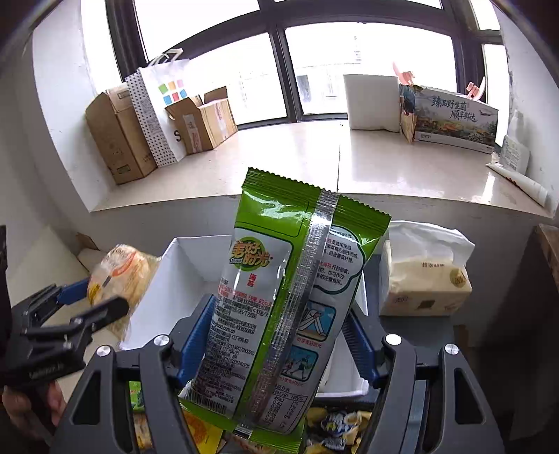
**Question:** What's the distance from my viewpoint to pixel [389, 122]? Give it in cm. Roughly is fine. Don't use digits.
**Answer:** Fifty centimetres.

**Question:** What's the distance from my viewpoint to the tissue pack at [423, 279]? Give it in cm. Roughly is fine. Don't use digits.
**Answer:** Twenty-three centimetres.

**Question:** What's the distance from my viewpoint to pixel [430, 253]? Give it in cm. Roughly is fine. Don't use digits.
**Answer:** Twenty-three centimetres.

